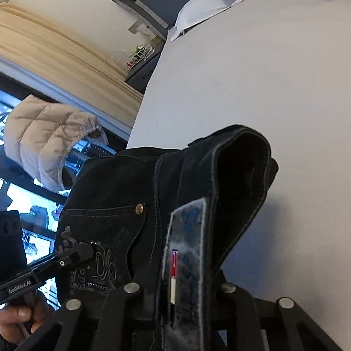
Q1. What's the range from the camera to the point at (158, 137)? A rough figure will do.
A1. 0.48 metres

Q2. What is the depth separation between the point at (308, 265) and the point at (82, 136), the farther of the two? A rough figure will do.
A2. 0.90 metres

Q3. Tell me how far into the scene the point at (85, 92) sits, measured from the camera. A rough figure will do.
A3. 1.35 metres

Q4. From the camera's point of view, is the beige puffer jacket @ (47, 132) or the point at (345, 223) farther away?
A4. the beige puffer jacket @ (47, 132)

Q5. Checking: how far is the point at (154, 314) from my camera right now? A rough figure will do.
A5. 0.07 metres

